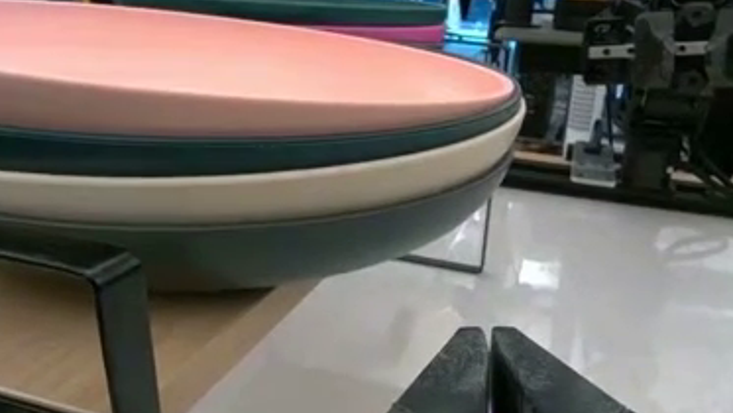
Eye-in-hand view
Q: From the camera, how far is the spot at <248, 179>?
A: 5 inches
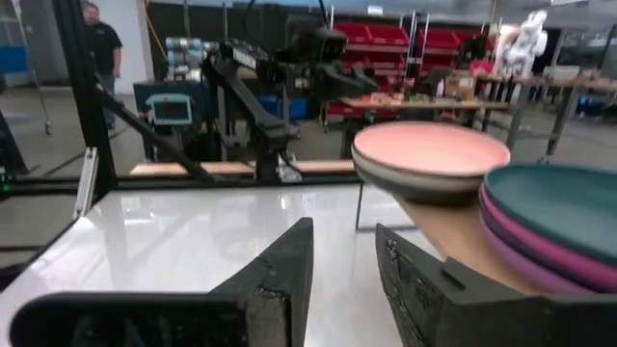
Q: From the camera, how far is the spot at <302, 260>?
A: 3 inches
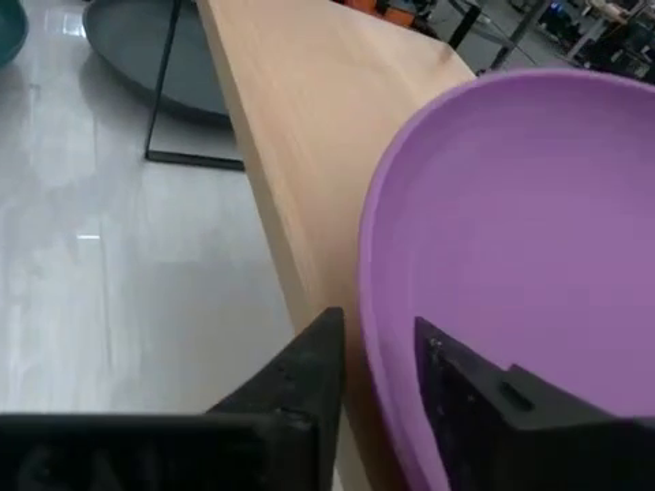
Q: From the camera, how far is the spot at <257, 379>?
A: 3 inches
